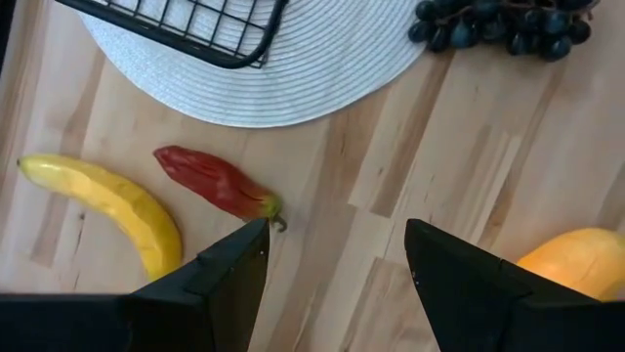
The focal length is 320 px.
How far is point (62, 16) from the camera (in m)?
0.30
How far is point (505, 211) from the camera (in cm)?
30.5
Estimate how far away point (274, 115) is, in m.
0.30
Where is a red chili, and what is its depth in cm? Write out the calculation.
Position in the image: (193, 167)
Endpoints: (163, 147), (287, 224)
Span in pixels = √((287 - 163)² + (224 - 147)²) = 146 px
Physical span ≈ 13.7 cm
Distance from the camera = focal length × physical span / span in pixels = 320 × 13.7 / 146 = 30.0 cm
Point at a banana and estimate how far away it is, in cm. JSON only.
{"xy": [72, 177], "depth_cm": 28.6}
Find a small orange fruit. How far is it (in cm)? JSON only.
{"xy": [578, 259], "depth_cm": 26.1}
